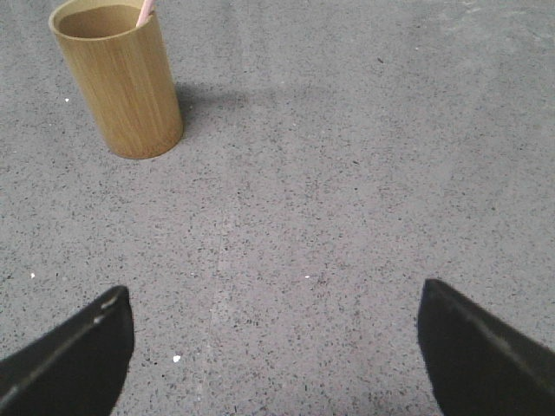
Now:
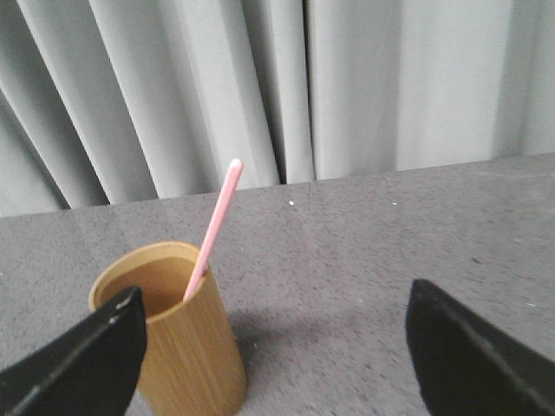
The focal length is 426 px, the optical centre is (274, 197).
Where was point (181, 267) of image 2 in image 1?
[128, 15]
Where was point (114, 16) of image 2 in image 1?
out of view
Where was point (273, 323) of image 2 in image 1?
[207, 93]
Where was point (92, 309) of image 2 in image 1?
[53, 27]
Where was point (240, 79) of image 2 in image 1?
out of view
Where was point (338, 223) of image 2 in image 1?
[273, 24]
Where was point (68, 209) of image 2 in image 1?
out of view
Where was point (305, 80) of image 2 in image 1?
out of view
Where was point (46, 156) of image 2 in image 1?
out of view
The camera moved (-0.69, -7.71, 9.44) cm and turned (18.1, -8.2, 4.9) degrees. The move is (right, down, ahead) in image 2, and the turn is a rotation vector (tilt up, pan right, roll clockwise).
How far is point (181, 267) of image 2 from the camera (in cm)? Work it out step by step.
Match in image 1: (128, 15)
Lens distortion: small
With the camera's turn undone = (128, 15) rotated by (-18.1, 8.2, -4.9) degrees = (194, 172)
Shift in y = 172 − 267 = -95 px
Pixels from centre = 172 − 197 = -25 px
Depth = (focal length × move down − pixels from centre × move ahead) ÷ shift = (426 × (-7.71) − (-25) × 9.44) ÷ (-95) = (-3284.46 − (-236)) ÷ (-95) = -3048.46 ÷ (-95) = 32.1 cm
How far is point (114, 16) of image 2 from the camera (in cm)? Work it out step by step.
Match in image 1: out of view, so can't triangulate
Estimated depth ≈ 50.7 cm
